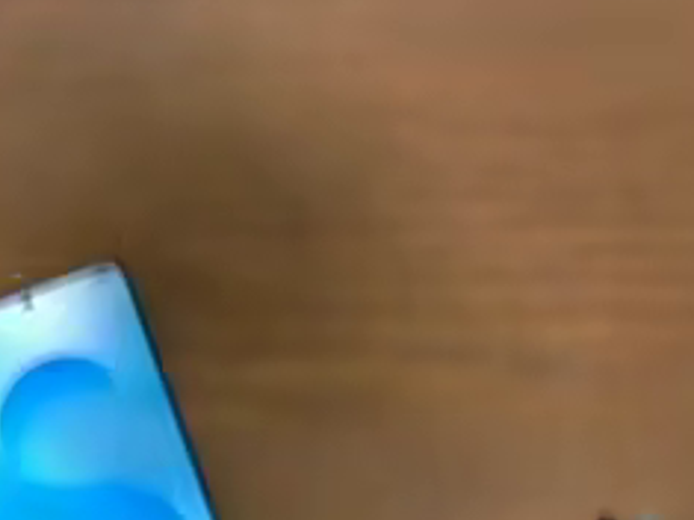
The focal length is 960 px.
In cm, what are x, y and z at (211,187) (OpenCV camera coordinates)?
(-5.3, -2.8, 36.5)

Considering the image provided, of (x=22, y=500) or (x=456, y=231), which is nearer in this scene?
(x=22, y=500)

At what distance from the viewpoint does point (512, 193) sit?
0.374 metres

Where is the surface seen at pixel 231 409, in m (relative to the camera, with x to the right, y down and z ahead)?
(-0.041, 0.051, 0.331)

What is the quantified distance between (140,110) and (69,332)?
0.327ft

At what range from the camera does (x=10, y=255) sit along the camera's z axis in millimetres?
347

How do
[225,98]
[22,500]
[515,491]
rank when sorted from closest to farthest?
[22,500], [515,491], [225,98]

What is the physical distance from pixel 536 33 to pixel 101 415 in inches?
9.16

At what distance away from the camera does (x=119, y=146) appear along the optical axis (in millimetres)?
370

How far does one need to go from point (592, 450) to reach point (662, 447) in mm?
24

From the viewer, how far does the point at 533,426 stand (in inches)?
13.31

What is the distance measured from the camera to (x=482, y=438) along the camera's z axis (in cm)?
33.5

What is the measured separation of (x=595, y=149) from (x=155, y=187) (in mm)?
170

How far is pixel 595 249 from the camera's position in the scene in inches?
14.46

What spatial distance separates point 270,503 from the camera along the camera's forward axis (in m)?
0.320

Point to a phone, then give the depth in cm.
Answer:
(101, 515), 30.3 cm

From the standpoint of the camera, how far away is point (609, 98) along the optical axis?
39.5 cm

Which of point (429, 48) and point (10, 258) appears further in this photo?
point (429, 48)
